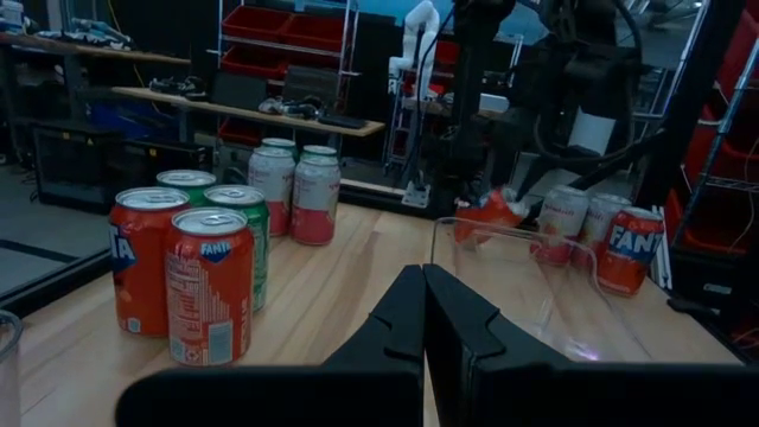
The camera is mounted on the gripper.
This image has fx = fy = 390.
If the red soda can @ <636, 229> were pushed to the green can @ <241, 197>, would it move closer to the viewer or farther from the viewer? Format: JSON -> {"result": "closer"}
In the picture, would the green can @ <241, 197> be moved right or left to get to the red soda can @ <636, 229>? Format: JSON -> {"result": "right"}
